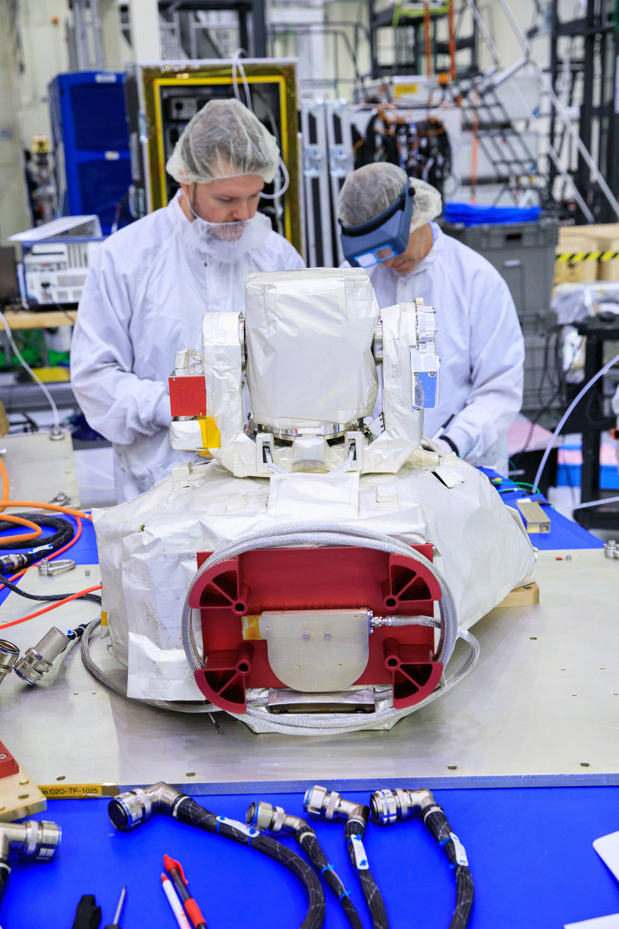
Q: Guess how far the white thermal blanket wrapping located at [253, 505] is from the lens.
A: 1.81 meters
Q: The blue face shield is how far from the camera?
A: 2.75 meters
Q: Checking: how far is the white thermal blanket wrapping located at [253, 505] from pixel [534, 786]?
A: 0.53 meters
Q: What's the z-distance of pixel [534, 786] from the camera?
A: 1.71 meters
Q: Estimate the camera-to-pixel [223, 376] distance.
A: 1.91 meters
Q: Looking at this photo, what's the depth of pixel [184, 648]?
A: 1.76 meters
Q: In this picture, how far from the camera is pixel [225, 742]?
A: 1.79 meters
